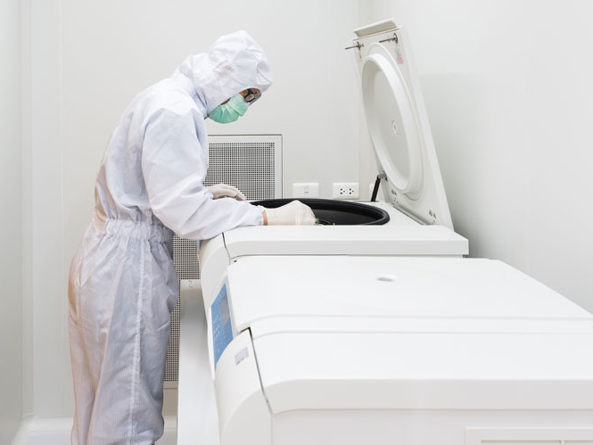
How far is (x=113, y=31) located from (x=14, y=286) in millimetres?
1124

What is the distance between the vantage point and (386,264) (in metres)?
1.42

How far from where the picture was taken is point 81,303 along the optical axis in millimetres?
2267

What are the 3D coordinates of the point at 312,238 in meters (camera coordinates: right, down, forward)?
(0.04, 0.04, 1.62)

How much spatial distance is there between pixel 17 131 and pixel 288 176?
1.13 m

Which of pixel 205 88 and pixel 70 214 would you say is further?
pixel 70 214

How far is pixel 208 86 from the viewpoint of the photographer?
2191mm

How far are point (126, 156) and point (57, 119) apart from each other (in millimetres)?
1019

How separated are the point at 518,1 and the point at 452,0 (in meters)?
0.52

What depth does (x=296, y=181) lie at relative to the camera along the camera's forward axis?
3.25 meters

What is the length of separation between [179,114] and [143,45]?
1223mm

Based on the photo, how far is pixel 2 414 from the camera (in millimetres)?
2797

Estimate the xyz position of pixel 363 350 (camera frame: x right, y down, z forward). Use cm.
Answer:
(8, 16, 92)

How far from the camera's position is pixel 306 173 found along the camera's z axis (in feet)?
10.7

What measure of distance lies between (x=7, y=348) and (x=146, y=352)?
0.91 meters

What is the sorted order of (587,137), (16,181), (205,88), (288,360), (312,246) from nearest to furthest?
(288,360)
(587,137)
(312,246)
(205,88)
(16,181)

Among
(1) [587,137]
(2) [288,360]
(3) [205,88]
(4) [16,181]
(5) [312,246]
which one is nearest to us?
(2) [288,360]

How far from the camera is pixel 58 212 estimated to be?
3.14 meters

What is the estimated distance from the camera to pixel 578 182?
4.41 ft

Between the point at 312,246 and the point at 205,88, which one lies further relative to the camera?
the point at 205,88

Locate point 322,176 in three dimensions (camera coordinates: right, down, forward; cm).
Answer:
(11, -20, 327)

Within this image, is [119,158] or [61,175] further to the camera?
[61,175]

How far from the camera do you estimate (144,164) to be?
2.02m
